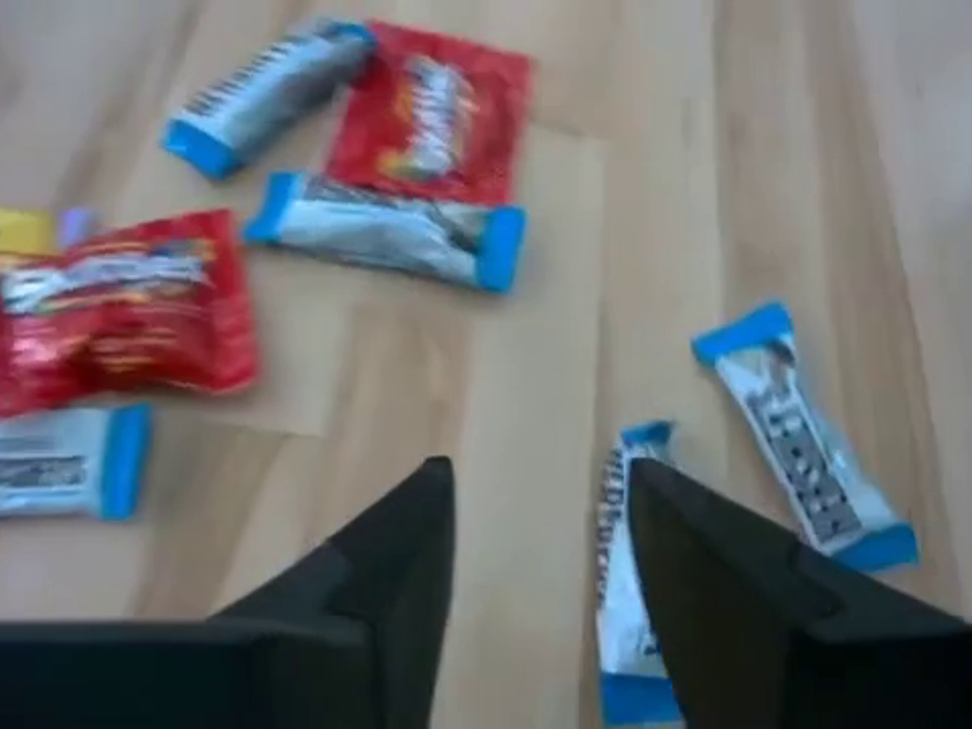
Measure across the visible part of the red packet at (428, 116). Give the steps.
Real size: about 6.6 cm
Edges: (352, 101), (518, 134)
Size in pixels = sqrt((518 - 352)^2 + (134 - 101)^2) = 169 px
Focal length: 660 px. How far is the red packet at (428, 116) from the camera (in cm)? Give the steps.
Depth = focal length * real size / size in pixels = 660 * 6.6 / 169 = 25.8 cm
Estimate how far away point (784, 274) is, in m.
0.249
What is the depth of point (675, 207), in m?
0.255
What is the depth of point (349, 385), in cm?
21.5
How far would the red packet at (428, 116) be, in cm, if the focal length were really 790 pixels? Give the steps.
Depth = focal length * real size / size in pixels = 790 * 6.6 / 169 = 30.9 cm
